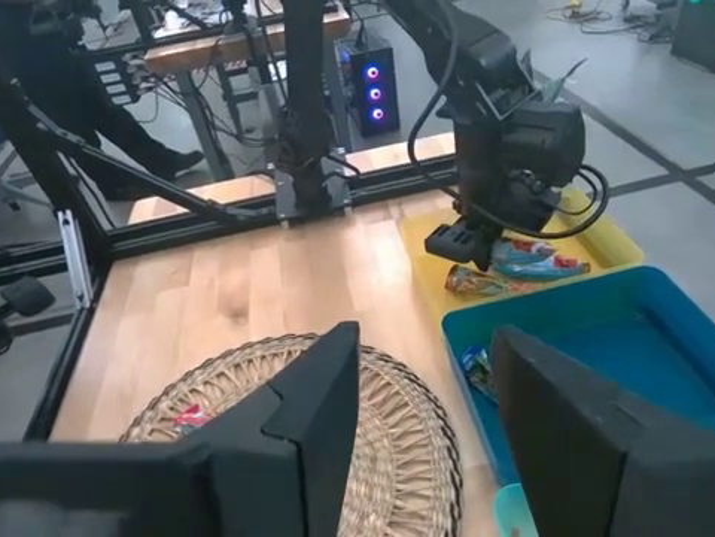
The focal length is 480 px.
please estimate depth for the spot at pixel (x=385, y=54)
Roughly is fine. Roughly 260 cm.
In this picture, how far from the camera is the spot at pixel (x=437, y=355)? Roughly is fine. Looks like 56 cm.
how far between the spot at pixel (x=544, y=319) and the spot at pixel (x=538, y=278)
Roughly is fine. Around 7 cm.
checking depth order, the spot at pixel (x=553, y=430) or the spot at pixel (x=380, y=109) nearer the camera? That would be the spot at pixel (x=553, y=430).
In this picture, how far from the camera is the spot at pixel (x=544, y=319)? Roughly is fine. Looks like 55 cm.
I'd like to know the distance between the spot at pixel (x=685, y=281) and the spot at pixel (x=437, y=355). Roughly is fine. Roughly 157 cm in a straight line.
What is the distance between the camera and the spot at pixel (x=538, y=278)? Roughly is fine. 60 cm or so.
What's the z-distance of the spot at pixel (x=685, y=281) from the camera? Roughly is fine. That's 168 cm.
